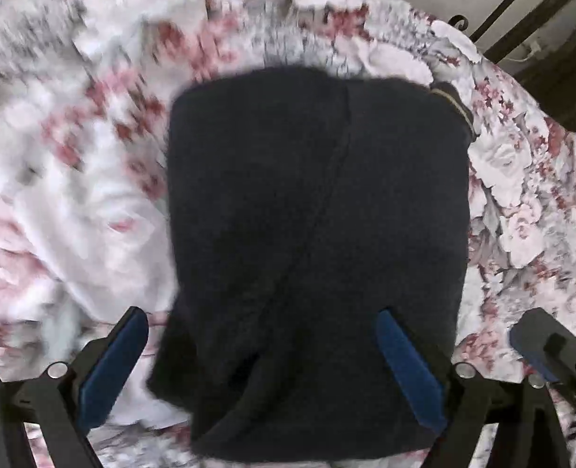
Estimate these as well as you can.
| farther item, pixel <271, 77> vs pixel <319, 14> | Pixel <319, 14> |
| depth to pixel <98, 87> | 124 millimeters |
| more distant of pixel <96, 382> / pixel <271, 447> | Pixel <271, 447> |
